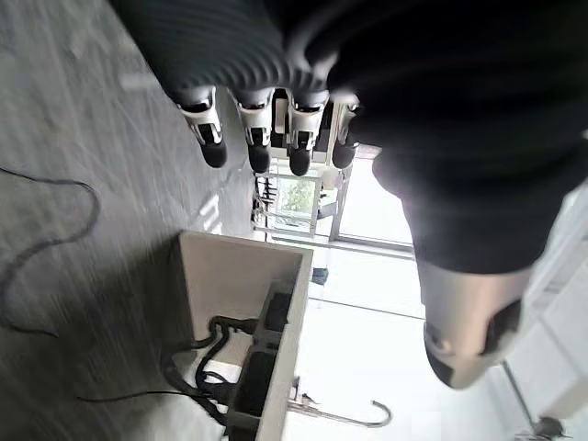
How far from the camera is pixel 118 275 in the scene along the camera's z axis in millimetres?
1072

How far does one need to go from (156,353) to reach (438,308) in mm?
1617

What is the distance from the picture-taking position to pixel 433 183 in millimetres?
98

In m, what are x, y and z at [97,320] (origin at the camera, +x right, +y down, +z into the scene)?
(-0.702, 0.286, 1.010)

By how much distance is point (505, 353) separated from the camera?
0.557 feet

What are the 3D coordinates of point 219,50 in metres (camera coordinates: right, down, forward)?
(-0.023, -0.054, 0.084)

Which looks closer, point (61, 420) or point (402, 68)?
point (402, 68)

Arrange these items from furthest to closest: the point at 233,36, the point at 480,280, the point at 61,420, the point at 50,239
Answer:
the point at 61,420 → the point at 50,239 → the point at 480,280 → the point at 233,36

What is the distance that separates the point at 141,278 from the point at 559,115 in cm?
136.8

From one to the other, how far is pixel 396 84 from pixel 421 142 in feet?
0.063

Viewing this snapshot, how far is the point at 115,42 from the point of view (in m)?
0.895

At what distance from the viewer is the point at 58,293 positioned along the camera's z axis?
839 millimetres

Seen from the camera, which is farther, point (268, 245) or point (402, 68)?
point (268, 245)

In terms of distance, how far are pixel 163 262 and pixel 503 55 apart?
1478mm

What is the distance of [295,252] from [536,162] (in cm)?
133.5

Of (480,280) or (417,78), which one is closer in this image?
(417,78)

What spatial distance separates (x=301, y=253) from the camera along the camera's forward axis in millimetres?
1411

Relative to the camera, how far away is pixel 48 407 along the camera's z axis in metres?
0.863

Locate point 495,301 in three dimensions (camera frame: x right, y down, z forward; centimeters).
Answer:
(8.2, 2.7, 12.0)

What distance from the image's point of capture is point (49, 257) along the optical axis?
0.795 m

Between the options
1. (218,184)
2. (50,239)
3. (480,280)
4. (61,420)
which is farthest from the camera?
(218,184)

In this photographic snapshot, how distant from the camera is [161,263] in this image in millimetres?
1340

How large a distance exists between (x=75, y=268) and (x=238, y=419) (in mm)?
676
